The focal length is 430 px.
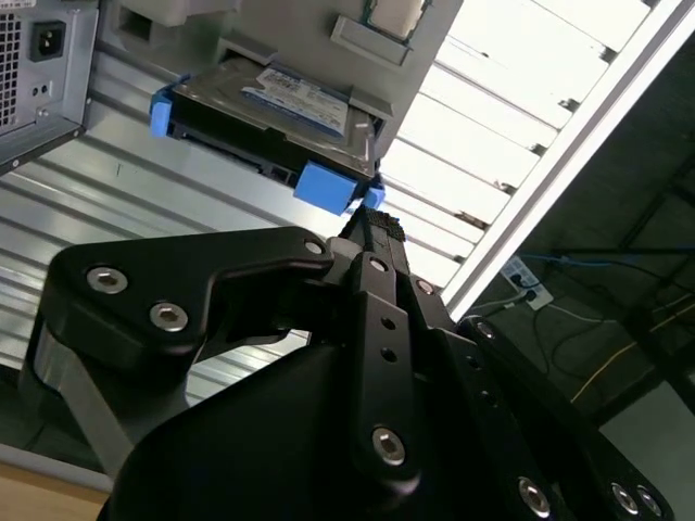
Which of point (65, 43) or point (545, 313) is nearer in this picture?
point (65, 43)

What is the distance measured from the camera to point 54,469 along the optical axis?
153.1cm

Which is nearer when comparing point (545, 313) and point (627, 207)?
point (627, 207)

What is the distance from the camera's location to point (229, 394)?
0.068 meters

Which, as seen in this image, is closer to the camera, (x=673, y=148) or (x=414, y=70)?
(x=414, y=70)

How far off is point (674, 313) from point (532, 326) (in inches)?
18.07

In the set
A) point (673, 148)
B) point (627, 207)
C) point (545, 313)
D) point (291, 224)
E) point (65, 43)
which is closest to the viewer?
point (65, 43)

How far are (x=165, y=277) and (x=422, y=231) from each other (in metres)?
0.341

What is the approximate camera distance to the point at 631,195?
48.27 inches

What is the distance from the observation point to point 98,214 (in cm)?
40.6

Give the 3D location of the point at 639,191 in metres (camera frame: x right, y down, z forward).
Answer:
(0.839, -0.192, 1.219)

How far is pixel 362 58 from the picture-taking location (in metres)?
0.315

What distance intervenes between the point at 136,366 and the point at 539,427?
0.084 meters

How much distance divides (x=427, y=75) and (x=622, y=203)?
1.175 metres

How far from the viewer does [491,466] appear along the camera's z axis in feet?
0.218

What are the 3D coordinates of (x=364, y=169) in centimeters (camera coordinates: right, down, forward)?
(0.9, -4.3, 21.1)

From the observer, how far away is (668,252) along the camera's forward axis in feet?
3.650

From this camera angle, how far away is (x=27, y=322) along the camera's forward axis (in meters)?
0.483

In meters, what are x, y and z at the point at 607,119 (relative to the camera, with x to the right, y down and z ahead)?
(0.208, -0.110, 0.338)

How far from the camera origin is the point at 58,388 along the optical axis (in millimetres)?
76

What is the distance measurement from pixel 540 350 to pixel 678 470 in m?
0.558

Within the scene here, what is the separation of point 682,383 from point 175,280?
4.751ft

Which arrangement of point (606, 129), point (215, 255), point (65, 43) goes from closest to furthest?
point (215, 255)
point (65, 43)
point (606, 129)
